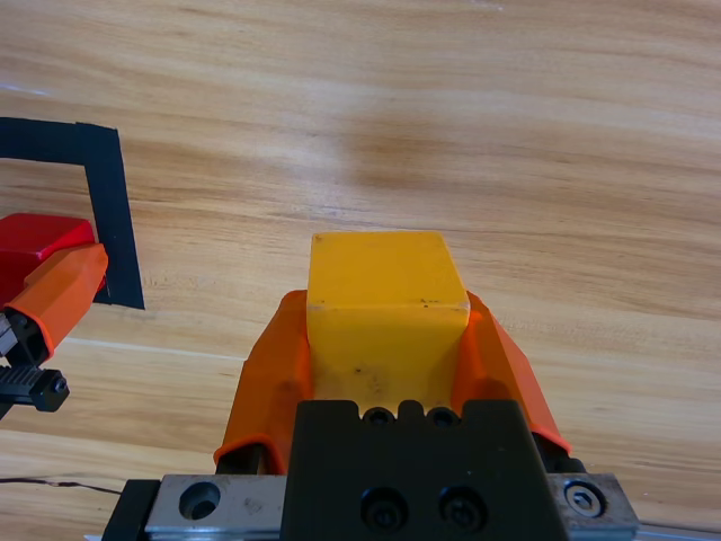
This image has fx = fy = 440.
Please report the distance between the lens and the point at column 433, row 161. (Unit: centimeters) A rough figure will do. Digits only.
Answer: 21
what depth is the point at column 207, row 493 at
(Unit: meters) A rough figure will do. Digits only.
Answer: 0.08
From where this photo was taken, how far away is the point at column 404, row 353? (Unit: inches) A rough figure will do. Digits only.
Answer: 5
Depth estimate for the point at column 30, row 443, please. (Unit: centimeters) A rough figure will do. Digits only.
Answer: 32
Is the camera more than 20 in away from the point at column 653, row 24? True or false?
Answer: false
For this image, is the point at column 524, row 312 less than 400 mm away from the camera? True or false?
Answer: true
